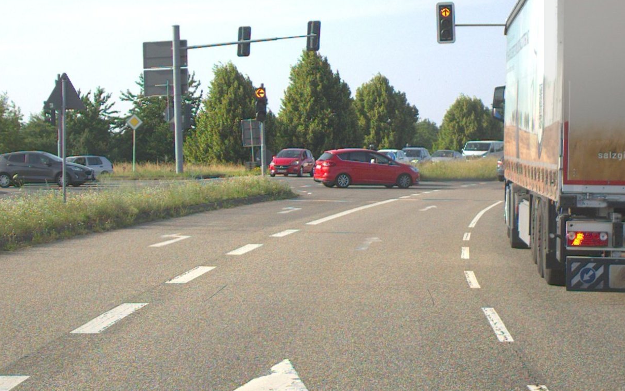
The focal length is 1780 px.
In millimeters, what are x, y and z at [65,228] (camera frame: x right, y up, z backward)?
(-4300, -570, -30876)

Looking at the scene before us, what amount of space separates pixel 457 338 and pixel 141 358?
3044mm

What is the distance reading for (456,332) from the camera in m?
15.6

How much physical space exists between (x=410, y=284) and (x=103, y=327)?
6.31 m

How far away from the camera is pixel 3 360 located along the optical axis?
1316 centimetres

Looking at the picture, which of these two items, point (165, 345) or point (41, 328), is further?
point (41, 328)

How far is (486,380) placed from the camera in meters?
12.2

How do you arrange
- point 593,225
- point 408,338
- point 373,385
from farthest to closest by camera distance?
point 593,225 > point 408,338 > point 373,385

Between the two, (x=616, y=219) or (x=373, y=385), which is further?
(x=616, y=219)

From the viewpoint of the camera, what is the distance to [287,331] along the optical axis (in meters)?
15.5

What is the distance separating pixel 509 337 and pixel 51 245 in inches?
575

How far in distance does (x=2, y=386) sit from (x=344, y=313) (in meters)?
6.00

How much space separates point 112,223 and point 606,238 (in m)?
17.2

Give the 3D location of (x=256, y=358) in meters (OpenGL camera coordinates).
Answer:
(-0.42, -1.22, -13.38)

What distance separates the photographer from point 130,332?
49.6 feet

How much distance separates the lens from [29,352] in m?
13.6

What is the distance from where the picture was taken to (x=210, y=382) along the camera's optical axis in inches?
469

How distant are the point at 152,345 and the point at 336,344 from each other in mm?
1508

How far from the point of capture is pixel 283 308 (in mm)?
17831

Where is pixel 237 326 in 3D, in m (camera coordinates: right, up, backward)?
(-0.68, -1.17, -15.97)

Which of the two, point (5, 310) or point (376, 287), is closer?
point (5, 310)

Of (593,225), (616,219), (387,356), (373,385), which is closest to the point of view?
(373,385)

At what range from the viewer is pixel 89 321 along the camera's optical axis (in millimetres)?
16236
